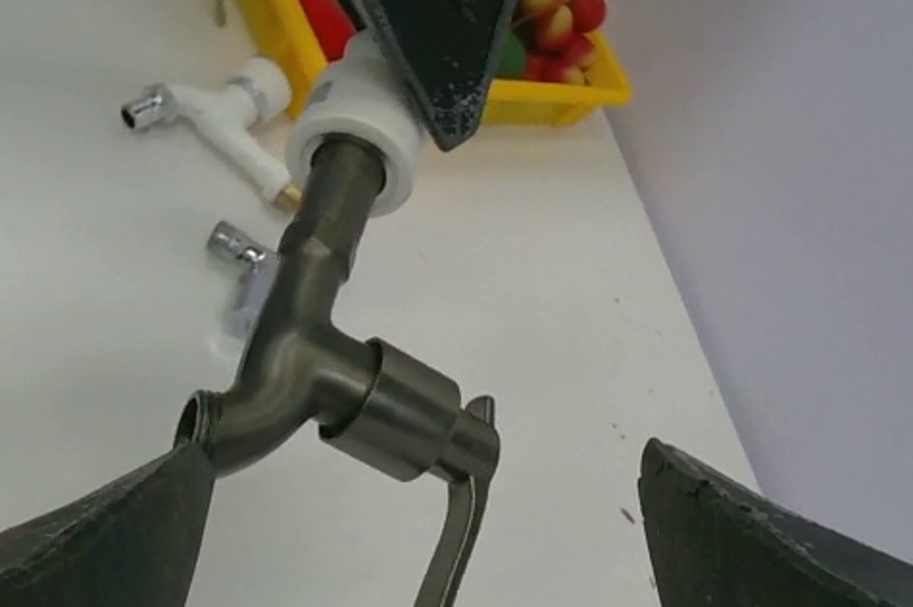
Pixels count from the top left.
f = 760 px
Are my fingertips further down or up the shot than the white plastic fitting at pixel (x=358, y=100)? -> In the shot, the fingertips appear further down.
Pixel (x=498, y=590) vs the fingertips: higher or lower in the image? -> Pixel (x=498, y=590) is lower in the image.
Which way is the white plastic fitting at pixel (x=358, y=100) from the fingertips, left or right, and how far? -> Best guess: 1.8 cm to the left.
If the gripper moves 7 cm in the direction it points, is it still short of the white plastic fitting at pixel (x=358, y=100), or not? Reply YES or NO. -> YES
